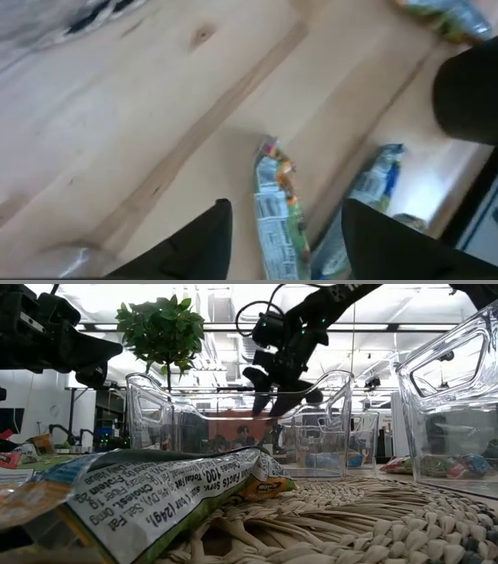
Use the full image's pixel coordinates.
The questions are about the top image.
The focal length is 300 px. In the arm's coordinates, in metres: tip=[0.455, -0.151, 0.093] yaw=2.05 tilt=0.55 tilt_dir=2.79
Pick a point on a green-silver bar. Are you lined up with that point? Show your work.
Green-silver bar: at (276, 231)
Spot straight below the gripper: (217, 192)
Gap right in the picture: about 0.032 m
Gap up in the picture: about -0.025 m
Picture right, in the arm's axes = (cos(yaw), sin(yaw)) = (cos(2.05), sin(2.05)) = (-0.461, 0.887)
Picture up, in the arm's axes = (-sin(yaw), cos(yaw)) = (-0.887, -0.461)
Move = gap right * picture right + gap up * picture up = 0.032 * (-0.461, 0.887) + (-0.025) * (-0.887, -0.461) = (0.007, 0.040) m
Target = tip + move = (0.455, -0.151) + (0.007, 0.040) = (0.462, -0.111) m
Distance to move = sqrt(0.007^2 + 0.040^2) = 0.041 m
Lined up (within 0.02 m)? 0.041 >= 0.02, so no
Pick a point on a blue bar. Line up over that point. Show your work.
Blue bar: at (371, 187)
Spot straight below the gripper: (217, 192)
Gap right in the picture: about 0.114 m
Gap up in the picture: about 0.000 m
Picture right, in the arm's axes = (cos(yaw), sin(yaw)) = (cos(2.05), sin(2.05)) = (-0.461, 0.887)
Picture up, in the arm's axes = (-sin(yaw), cos(yaw)) = (-0.887, -0.461)
Move = gap right * picture right + gap up * picture up = 0.114 * (-0.461, 0.887) + 0.000 * (-0.887, -0.461) = (-0.053, 0.101) m
Target = tip + move = (0.455, -0.151) + (-0.053, 0.101) = (0.402, -0.050) m
Distance to move = sqrt((-0.053)^2 + 0.101^2) = 0.114 m
Lined up to begin with (within 0.02 m)? 0.114 >= 0.02, so no
